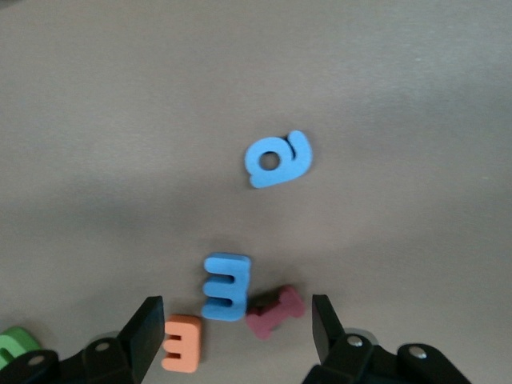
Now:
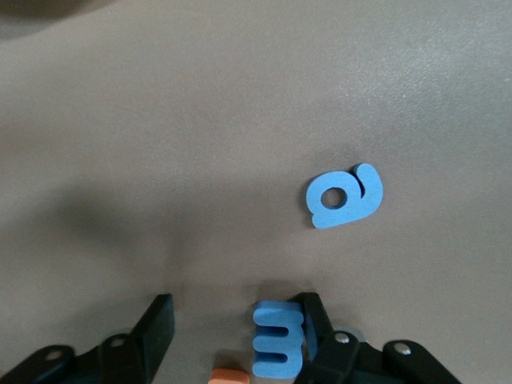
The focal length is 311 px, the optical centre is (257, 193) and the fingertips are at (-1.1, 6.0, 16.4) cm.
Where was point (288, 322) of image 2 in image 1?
[234, 271]
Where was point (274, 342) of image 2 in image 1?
[222, 288]
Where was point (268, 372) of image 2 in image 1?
[215, 314]
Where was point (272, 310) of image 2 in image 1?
[221, 260]
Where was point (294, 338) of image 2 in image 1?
[240, 285]
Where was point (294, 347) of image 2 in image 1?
[238, 293]
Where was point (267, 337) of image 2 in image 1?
[216, 283]
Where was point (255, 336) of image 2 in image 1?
[205, 282]
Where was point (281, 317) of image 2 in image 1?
[229, 266]
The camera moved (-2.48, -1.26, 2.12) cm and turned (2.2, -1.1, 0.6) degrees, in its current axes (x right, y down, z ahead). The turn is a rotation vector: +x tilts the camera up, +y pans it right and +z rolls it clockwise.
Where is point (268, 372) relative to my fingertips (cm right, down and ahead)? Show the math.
In image 1: (215, 314)
Lens distortion: small
With the camera's turn undone = (215, 314) rotated by (-2.2, 1.1, -0.6) degrees = (222, 328)
Parallax in x = 222 − 268 = -46 px
Pixels from centre = 222 − 257 = -35 px
Depth = (focal length × move right − pixels from centre × move ahead) / parallax = (311 × (-2.48) − (-35) × 2.12) / (-46) = (-771.28 − (-74.2)) / (-46) = -697.08 / (-46) = 15.2 cm
Right of the camera ≈ 0.5 cm
Down from the camera ≈ 8.9 cm
Offset = (right, down, depth) − fingertips = (0.5, 8.9, 15.2) − (-1.1, 6.0, 16.4) = (1.6, 2.9, -1.2) cm
Between the fingers? no
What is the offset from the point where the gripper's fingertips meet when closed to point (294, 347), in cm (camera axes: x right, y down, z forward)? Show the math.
In image 1: (238, 293)
Lens distortion: small
With the camera's turn undone = (238, 293) rotated by (-2.2, 1.1, -0.6) degrees = (245, 306)
Parallax in x = 245 − 294 = -49 px
Pixels from centre = 245 − 257 = -12 px
Depth = (focal length × move right − pixels from centre × move ahead) / parallax = (311 × (-2.48) − (-12) × 2.12) / (-49) = (-771.28 − (-25.44)) / (-49) = -745.84 / (-49) = 15.2 cm
Right of the camera = (x − centre x) × depth / focal length = (294 − 257) × 15.2 / 311 = 1.8 cm
Down from the camera = (y − centre y) × depth / focal length = (347 − 193) × 15.2 / 311 = 7.5 cm
Offset = (right, down, depth) − fingertips = (1.8, 7.5, 15.2) − (-1.1, 6.0, 16.4) = (2.9, 1.5, -1.2) cm
Between the fingers? maybe
